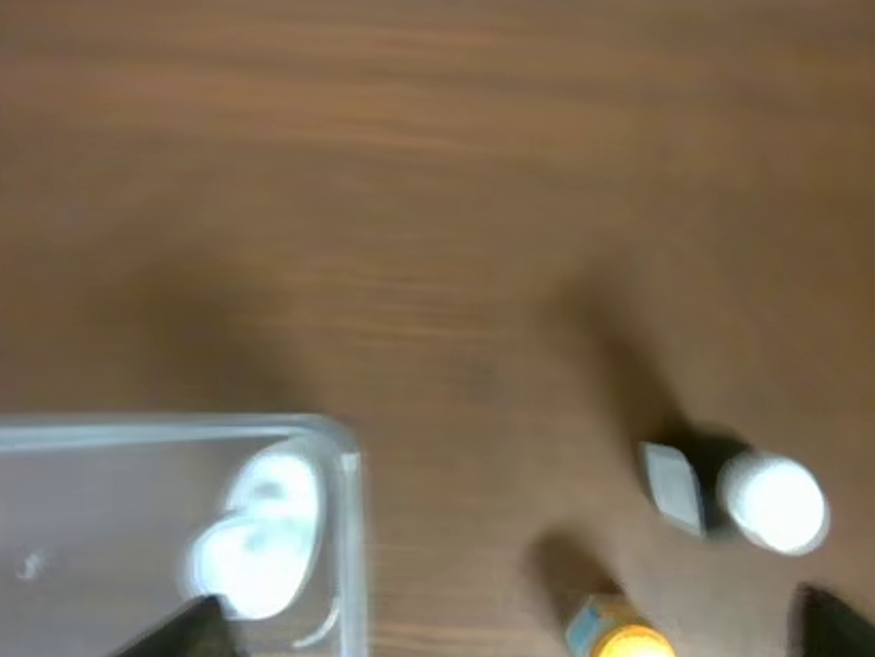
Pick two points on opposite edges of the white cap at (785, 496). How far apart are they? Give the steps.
Actual size ≈ 3.2 cm
Edge pixels: (740, 527), (812, 478)
Size in the image = sqrt((812 - 740)^2 + (527 - 478)^2) = 87 px
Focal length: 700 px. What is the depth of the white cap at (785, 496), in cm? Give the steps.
Distance from the camera = focal length * actual size / size in the image = 700 * 3.2 / 87 = 25.7 cm
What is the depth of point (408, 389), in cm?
35.1
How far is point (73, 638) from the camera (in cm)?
33.0
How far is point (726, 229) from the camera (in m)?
0.373
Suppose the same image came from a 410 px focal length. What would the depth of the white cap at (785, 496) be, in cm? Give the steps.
Distance from the camera = focal length * actual size / size in the image = 410 * 3.2 / 87 = 15.1 cm
